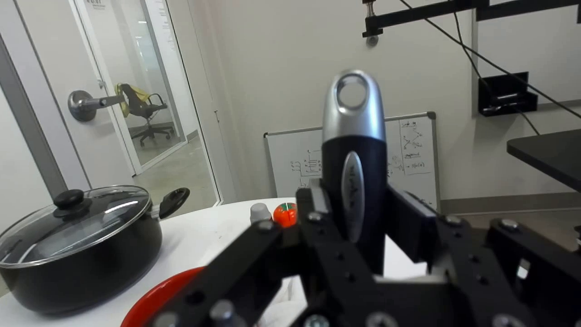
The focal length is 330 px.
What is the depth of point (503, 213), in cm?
203.8
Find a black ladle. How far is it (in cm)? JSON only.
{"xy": [353, 181], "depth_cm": 14.9}
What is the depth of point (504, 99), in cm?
174.7
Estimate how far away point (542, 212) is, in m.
1.987
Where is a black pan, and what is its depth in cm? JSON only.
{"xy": [91, 268], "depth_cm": 48.2}
